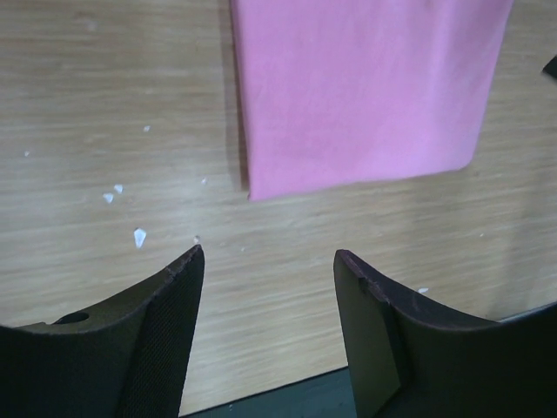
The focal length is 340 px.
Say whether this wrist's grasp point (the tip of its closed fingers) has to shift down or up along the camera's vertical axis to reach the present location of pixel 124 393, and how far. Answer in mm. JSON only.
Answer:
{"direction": "down", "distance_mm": 19}

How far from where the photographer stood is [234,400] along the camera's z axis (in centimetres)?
39.3

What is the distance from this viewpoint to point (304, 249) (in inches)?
13.64

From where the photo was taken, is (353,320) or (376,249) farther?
(376,249)

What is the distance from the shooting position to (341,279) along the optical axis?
0.13 metres

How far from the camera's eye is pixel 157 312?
0.09m

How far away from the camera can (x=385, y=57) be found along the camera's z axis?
0.881 ft

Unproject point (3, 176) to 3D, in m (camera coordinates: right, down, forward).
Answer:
(-0.191, -0.024, 0.234)

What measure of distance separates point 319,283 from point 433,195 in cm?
16.1

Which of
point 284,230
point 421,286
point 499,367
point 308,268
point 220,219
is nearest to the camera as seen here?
point 499,367

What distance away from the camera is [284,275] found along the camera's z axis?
350 millimetres

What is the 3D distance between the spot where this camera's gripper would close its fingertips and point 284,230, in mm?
180

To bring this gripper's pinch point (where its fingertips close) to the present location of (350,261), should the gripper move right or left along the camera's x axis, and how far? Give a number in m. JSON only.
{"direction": "right", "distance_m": 0.029}

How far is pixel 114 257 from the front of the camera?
28.2 cm

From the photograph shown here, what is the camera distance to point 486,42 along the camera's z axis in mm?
285

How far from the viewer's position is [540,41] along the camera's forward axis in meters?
0.35

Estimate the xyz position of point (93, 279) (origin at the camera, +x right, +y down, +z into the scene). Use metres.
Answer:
(-0.155, 0.058, 0.283)

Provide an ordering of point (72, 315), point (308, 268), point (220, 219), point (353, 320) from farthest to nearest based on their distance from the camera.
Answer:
point (308, 268)
point (220, 219)
point (353, 320)
point (72, 315)

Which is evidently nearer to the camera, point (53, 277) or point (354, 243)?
point (53, 277)

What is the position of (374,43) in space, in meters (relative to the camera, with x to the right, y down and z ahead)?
(0.074, -0.129, 0.263)

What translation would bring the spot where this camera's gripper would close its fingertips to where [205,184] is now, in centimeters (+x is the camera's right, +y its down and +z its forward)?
(-5.8, -4.1, 13.6)

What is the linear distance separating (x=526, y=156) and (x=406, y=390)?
449 mm

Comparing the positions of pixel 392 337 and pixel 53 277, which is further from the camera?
pixel 53 277

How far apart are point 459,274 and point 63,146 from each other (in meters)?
0.46

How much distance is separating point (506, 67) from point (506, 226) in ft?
0.67

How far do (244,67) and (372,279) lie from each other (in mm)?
193

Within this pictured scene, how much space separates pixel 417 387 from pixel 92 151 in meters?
0.26
